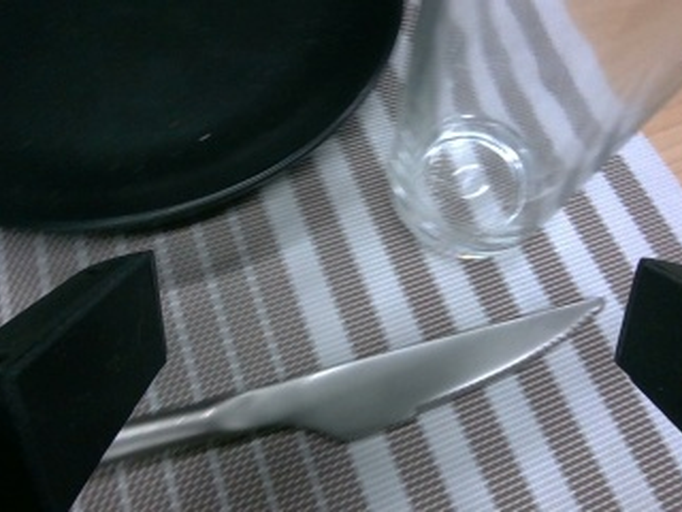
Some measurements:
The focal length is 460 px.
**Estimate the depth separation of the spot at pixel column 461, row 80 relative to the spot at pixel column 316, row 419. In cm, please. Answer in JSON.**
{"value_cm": 5.5}

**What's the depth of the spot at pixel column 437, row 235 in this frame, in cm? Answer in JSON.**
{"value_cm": 16.2}

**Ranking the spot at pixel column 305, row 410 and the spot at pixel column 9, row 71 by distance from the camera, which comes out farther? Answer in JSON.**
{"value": "spot at pixel column 9, row 71"}

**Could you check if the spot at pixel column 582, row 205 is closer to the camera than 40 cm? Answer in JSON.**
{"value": true}

